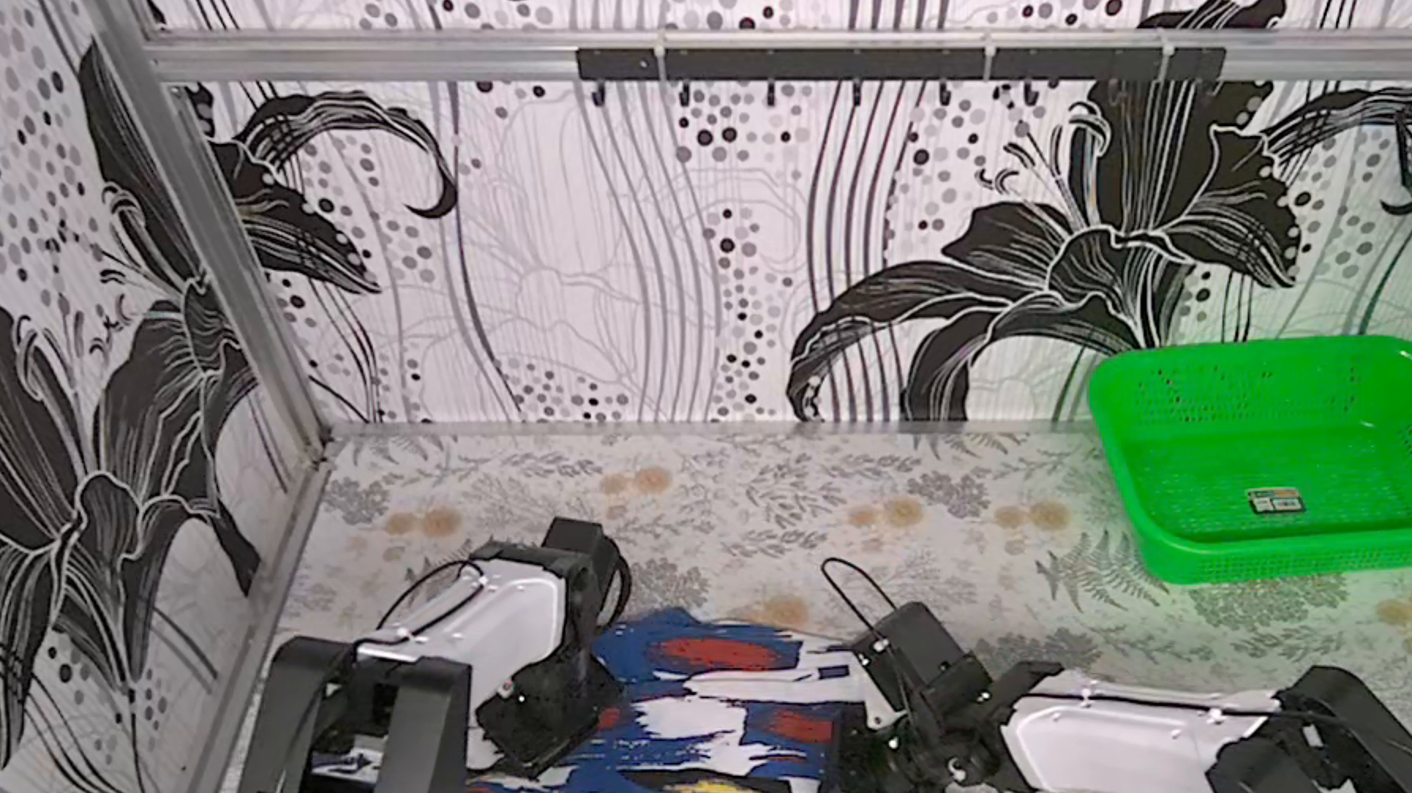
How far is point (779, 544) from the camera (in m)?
1.14
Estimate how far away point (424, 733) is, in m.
0.54
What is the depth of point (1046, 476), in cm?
120.2
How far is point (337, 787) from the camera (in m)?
0.56
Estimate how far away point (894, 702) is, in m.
0.81
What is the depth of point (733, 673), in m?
1.02
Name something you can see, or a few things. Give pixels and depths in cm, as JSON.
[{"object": "green plastic basket", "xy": [1221, 471], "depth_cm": 118.5}]
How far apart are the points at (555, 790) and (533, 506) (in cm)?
33.2
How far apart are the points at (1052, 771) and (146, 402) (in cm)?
80.4
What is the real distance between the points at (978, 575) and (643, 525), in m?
0.34
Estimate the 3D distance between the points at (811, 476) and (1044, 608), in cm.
28.0
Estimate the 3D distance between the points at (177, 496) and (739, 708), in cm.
53.5
